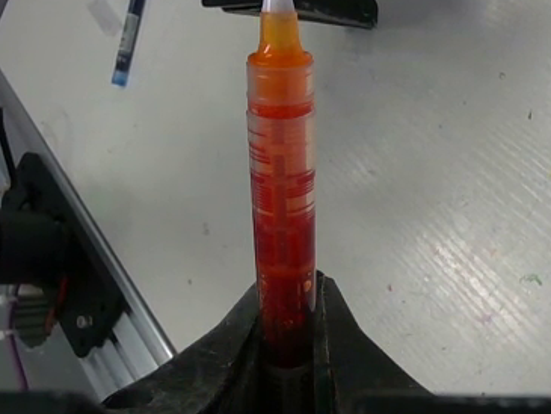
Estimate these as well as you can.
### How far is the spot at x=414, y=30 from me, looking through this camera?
Approx. 328 mm

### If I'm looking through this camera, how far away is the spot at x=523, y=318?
Approx. 278 mm

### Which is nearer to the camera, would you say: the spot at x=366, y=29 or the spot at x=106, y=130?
The spot at x=366, y=29

